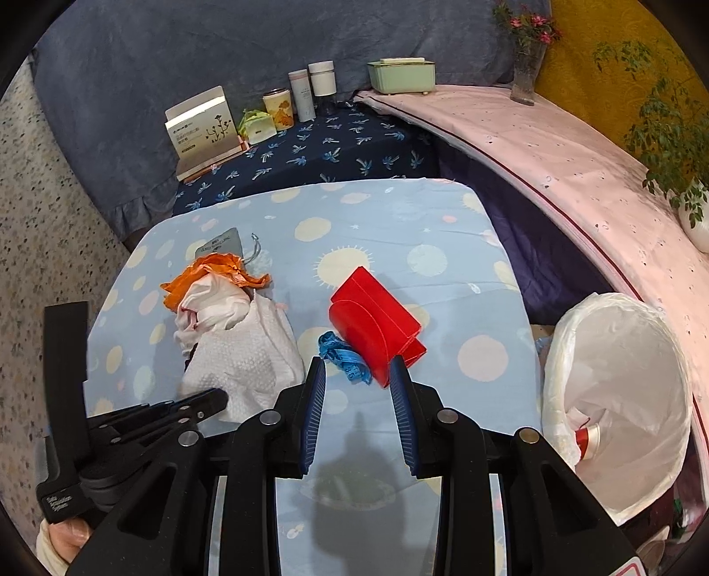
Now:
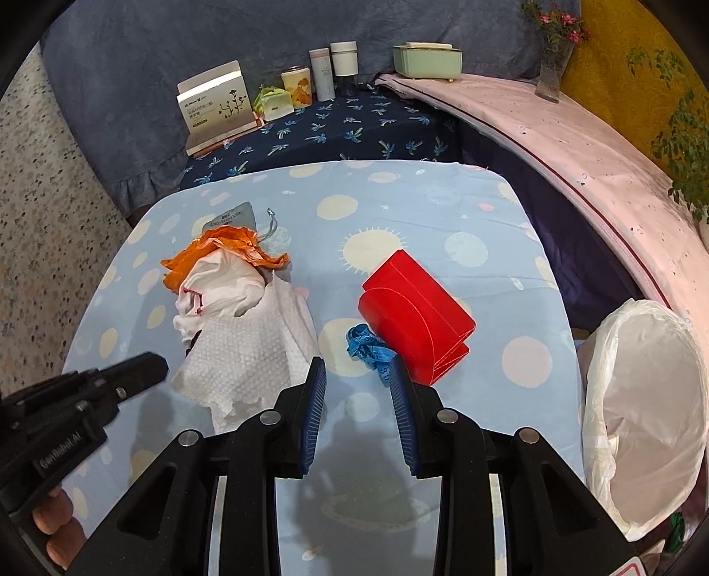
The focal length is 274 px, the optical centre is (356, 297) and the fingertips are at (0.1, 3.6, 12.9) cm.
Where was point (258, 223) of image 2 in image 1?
[244, 247]
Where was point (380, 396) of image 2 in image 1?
[348, 392]
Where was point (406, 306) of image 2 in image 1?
[364, 315]
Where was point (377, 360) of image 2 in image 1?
[343, 360]
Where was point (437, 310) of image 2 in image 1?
[390, 317]
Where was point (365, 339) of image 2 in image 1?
[331, 344]
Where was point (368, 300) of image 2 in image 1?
[336, 311]
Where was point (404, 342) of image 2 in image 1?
[366, 345]
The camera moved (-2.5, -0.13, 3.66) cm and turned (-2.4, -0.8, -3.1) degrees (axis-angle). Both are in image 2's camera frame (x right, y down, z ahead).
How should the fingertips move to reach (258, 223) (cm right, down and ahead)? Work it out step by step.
Match in image 1: (244, 247)
Lens distortion: small
With the camera's turn undone = (244, 247) rotated by (2.4, 0.8, 3.1) degrees = (251, 229)
Parallax in x = 251 - 258 = -7 px, too small to triangulate
Depth ≈ 31.0 cm
Right of the camera ≈ -11.9 cm
Down from the camera ≈ -9.0 cm
From the fingertips = (right, down, depth) - fingertips = (-11.9, -9.0, 31.0) - (0.1, 3.6, 12.9) = (-12.0, -12.6, 18.1) cm
Between the fingers? no
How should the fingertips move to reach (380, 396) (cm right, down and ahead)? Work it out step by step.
Match in image 1: (348, 392)
Lens distortion: small
With the camera's turn undone = (348, 392) rotated by (2.4, 0.8, 3.1) degrees = (347, 379)
Parallax in x = 347 - 380 = -33 px
Pixels from centre = 347 - 356 = -9 px
Depth = (focal length × move right - pixels from centre × move ahead) / parallax = (274 × (-2.5) - (-9) × 3.66) / (-33) = (-685 - (-32.94)) / (-33) = -652.06 / (-33) = 19.8 cm
Right of the camera ≈ 1.8 cm
Down from the camera ≈ 7.5 cm
From the fingertips = (right, down, depth) - fingertips = (1.8, 7.5, 19.8) - (0.1, 3.6, 12.9) = (1.7, 3.9, 6.9) cm
Between the fingers? no
